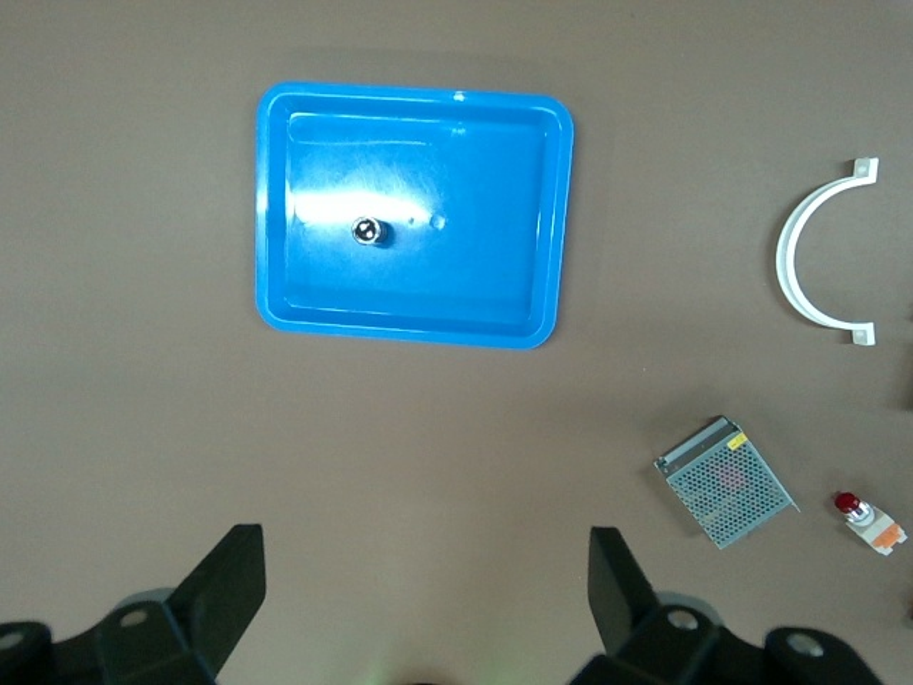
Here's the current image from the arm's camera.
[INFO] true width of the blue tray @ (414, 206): 13.0 inches.
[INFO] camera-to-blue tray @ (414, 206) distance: 24.3 inches.
